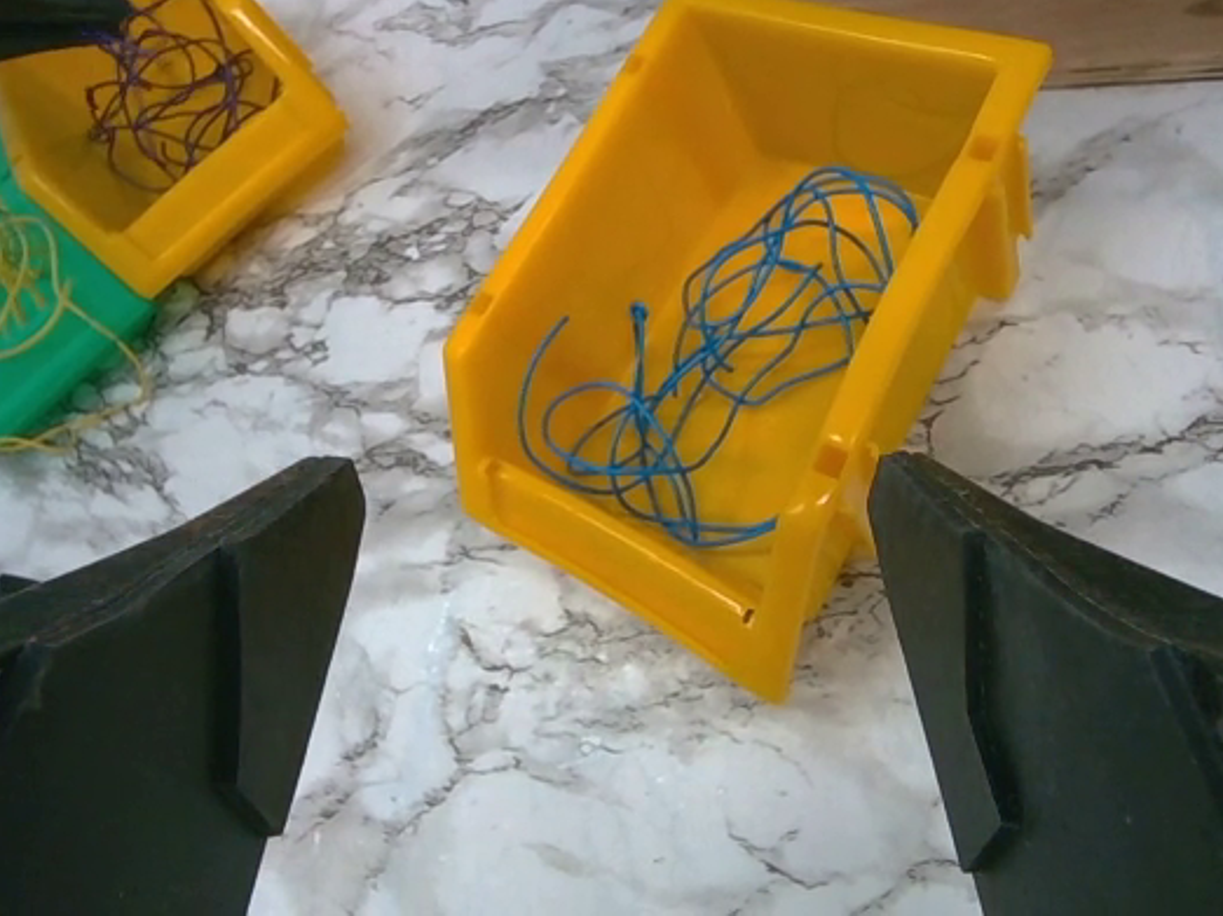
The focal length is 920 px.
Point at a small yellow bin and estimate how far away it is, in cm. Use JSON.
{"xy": [746, 90], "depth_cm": 30.4}
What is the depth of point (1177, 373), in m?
0.26
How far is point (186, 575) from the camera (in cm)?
9.5
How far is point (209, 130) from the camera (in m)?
0.47
